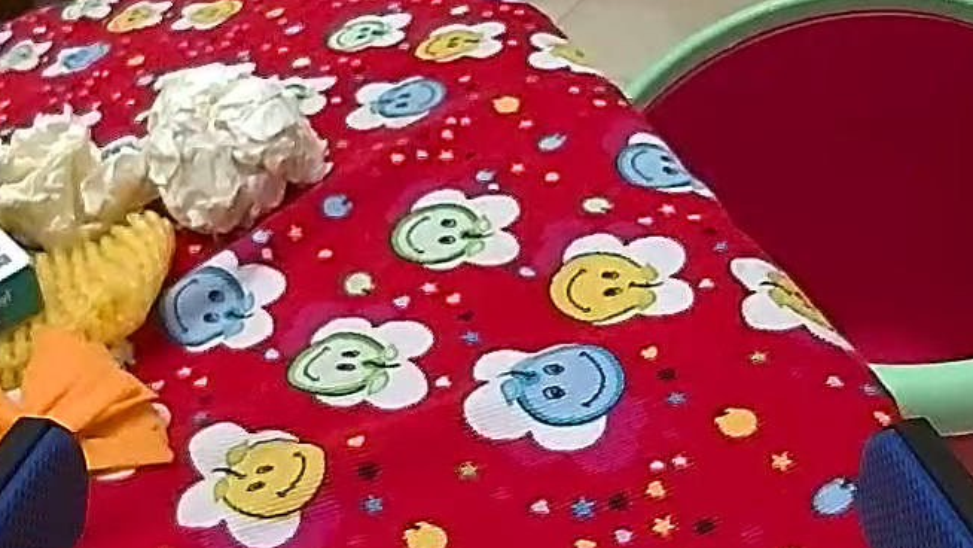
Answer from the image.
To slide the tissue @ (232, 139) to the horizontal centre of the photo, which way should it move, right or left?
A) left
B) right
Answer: B
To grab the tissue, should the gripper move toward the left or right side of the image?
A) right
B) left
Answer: B
